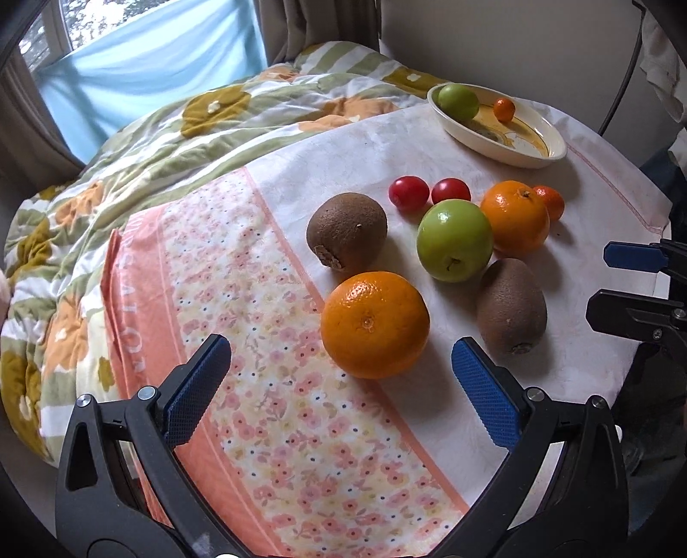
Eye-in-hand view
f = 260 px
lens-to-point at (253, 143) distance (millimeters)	574
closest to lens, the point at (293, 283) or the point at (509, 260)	point at (509, 260)
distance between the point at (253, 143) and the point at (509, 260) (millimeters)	610
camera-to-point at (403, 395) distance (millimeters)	139
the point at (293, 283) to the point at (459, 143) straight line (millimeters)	247
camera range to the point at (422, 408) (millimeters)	134
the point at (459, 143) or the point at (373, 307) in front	point at (373, 307)
